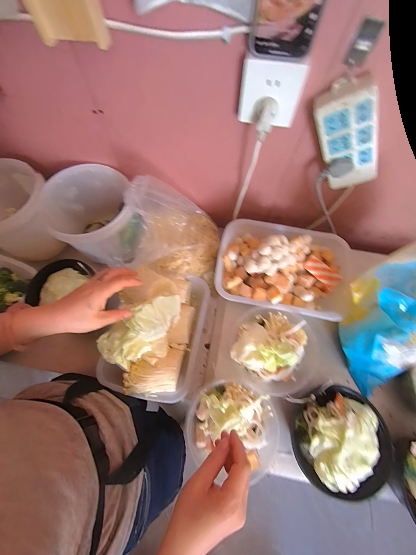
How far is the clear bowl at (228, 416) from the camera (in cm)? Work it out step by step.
Opposite edges: (250, 386), (250, 483)
True size ≈ 17.3 cm
Apparent size = 483 − 386 = 97 px
Focal length ≈ 230 px
Distance from the camera = focal length × true size ÷ apparent size = 230 × 17.3 ÷ 97 = 41.0 cm
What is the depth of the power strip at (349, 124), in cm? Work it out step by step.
Opposite edges: (341, 77), (363, 183)
True size ≈ 18.7 cm
Apparent size = √((363 − 341)² + (183 − 77)²) = 108 px
Distance from the camera = focal length × true size ÷ apparent size = 230 × 18.7 ÷ 108 = 39.8 cm
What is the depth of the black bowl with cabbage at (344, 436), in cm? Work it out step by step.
Opposite edges: (341, 386), (341, 500)
True size ≈ 20.0 cm
Apparent size = 500 − 386 = 114 px
Distance from the camera = focal length × true size ÷ apparent size = 230 × 20.0 ÷ 114 = 40.4 cm
